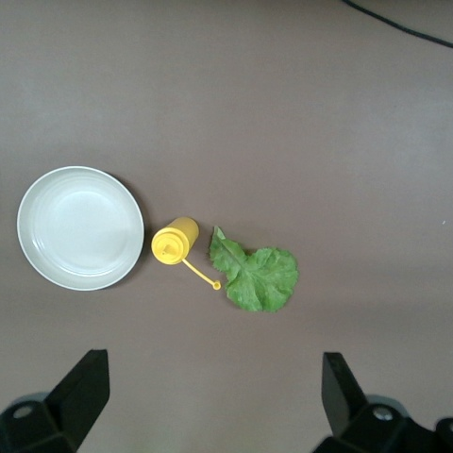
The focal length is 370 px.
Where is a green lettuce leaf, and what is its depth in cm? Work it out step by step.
Location: (262, 277)
Opposite edges: (213, 262), (293, 289)
Size in pixels = √((293 − 213)² + (289 − 262)²) = 84 px
Physical size ≈ 14.0 cm
Depth = focal length × physical size ÷ size in pixels = 370 × 14.0 ÷ 84 = 61.7 cm
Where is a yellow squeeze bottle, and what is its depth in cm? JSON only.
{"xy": [172, 244], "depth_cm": 44.6}
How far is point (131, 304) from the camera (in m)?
0.61
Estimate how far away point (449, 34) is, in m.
0.56
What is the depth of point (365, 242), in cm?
60.4
